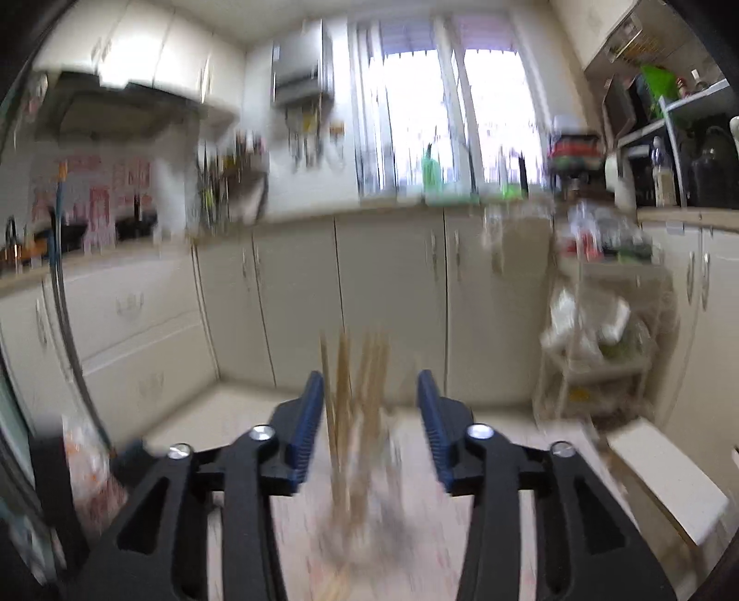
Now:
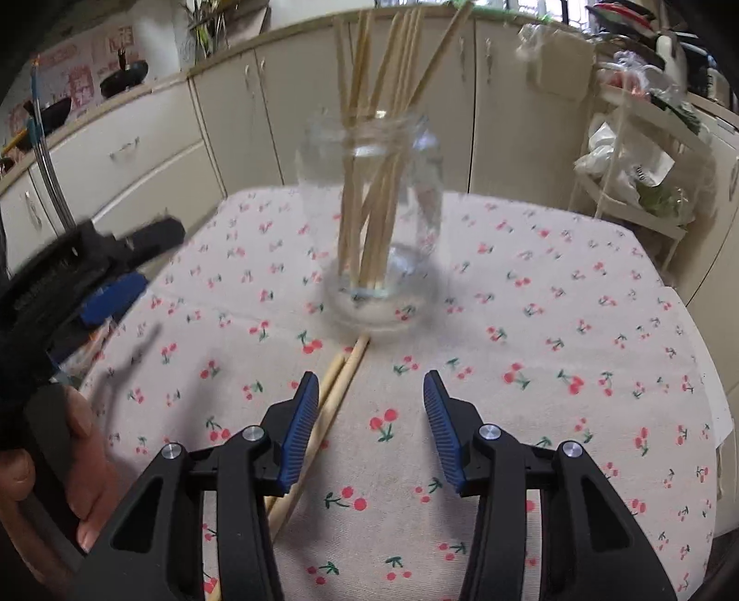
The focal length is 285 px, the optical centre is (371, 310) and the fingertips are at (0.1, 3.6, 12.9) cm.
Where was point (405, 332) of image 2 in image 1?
[380, 563]
